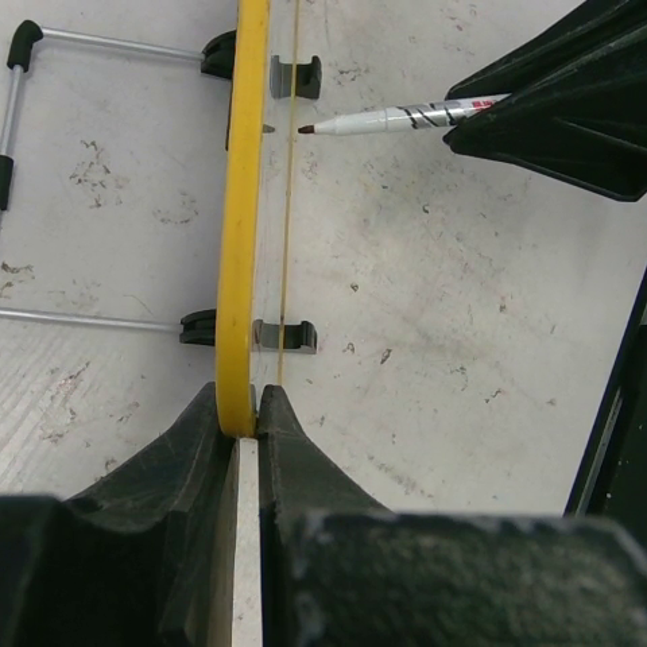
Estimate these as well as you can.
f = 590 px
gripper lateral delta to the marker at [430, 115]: 2.7 inches right
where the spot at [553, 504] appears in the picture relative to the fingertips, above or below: below
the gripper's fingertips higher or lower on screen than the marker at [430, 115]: lower
